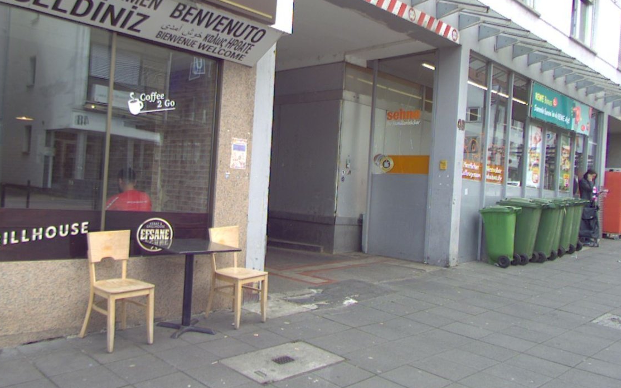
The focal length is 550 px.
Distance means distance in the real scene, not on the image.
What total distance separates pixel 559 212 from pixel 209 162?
23.5ft

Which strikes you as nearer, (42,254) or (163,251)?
(42,254)

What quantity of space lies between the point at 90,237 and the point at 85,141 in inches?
126

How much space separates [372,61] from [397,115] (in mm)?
1158

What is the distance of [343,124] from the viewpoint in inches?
384

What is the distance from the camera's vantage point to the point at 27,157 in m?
8.28

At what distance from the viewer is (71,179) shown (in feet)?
23.6

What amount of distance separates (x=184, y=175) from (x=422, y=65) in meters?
6.43

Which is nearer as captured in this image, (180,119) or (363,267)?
(180,119)

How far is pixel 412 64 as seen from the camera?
424 inches

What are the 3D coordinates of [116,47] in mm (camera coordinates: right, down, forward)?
(-1636, -1198, 4485)

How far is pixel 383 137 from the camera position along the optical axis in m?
10.7

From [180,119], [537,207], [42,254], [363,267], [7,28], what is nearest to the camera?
[42,254]

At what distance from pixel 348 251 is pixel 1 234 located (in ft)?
22.0

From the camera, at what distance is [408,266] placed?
8.64 m

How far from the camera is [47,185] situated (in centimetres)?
773

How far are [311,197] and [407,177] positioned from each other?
1719 mm

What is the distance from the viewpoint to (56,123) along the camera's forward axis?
301 inches

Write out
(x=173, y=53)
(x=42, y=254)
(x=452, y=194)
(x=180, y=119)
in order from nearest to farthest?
1. (x=42, y=254)
2. (x=173, y=53)
3. (x=180, y=119)
4. (x=452, y=194)

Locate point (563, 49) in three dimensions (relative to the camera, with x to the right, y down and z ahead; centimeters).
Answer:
(443, -248, 1056)

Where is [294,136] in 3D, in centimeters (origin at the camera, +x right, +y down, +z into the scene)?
(-32, -104, 1047)

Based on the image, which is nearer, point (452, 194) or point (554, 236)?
point (452, 194)

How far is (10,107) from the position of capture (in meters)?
8.86
